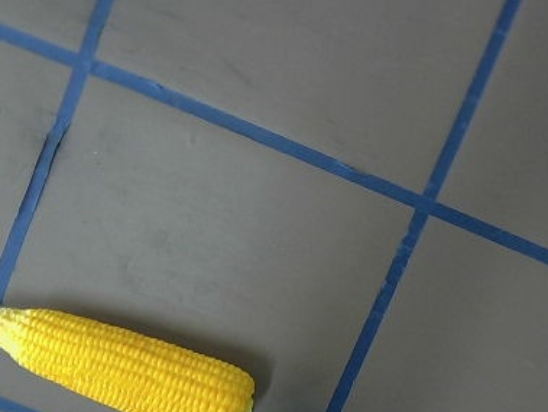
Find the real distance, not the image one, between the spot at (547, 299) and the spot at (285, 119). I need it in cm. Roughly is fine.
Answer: 21 cm
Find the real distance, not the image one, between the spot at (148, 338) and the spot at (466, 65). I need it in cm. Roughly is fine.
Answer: 27 cm
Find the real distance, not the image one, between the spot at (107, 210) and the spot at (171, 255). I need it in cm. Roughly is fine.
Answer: 5 cm
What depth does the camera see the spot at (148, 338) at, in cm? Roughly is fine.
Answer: 43 cm
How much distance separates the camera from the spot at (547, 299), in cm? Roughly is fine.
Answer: 44 cm
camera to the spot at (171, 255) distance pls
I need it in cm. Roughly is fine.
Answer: 45 cm
